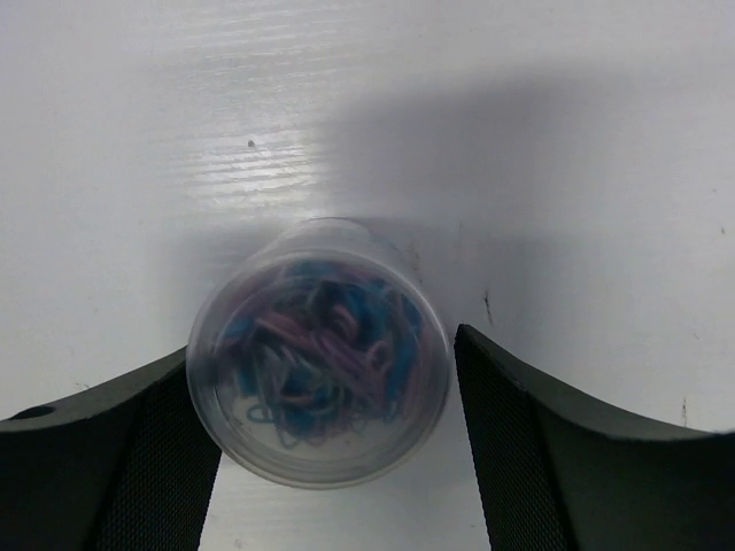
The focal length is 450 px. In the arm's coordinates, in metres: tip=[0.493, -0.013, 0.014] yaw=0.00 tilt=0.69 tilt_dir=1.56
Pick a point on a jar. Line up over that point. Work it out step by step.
Jar: pixel (318, 350)
Spot straight below the gripper: (347, 331)
Error right in the picture ≈ -0.005 m
Error up in the picture ≈ 0.010 m (measured parallel to the ground, though from here the point appears below the landing spot)
Picture right, in the arm's axes = (cos(yaw), sin(yaw)) = (cos(0.00), sin(0.00)) = (1.000, 0.000)
Picture up, in the arm's axes = (-sin(yaw), cos(yaw)) = (0.000, 1.000)
Move = error right × picture right + error up × picture up = -0.005 × (1.000, 0.000) + 0.010 × (0.000, 1.000) = (-0.005, 0.010) m
Target = tip + move = (0.493, -0.013) + (-0.005, 0.010) = (0.488, -0.003) m
Length of the move = √((-0.005)² + 0.010²) = 0.011 m
Lined up before the move (within 0.02 m)? 0.011 < 0.02, so yes
